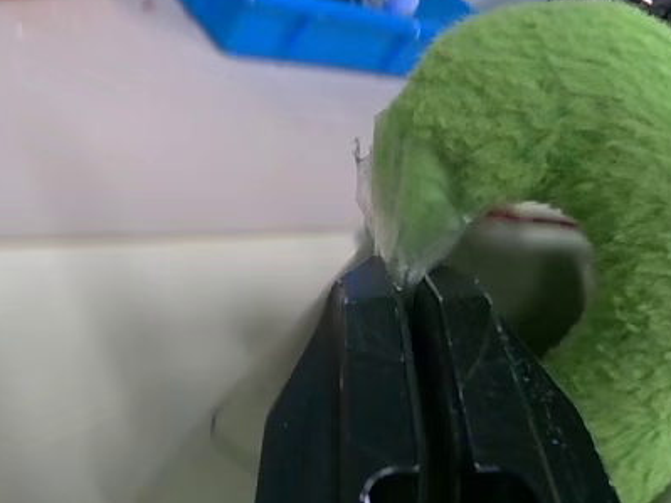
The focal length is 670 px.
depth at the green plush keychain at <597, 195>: 8.6 centimeters
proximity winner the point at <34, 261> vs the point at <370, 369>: the point at <370, 369>
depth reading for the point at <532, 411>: 6.6 centimeters
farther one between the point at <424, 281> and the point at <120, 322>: the point at <120, 322>
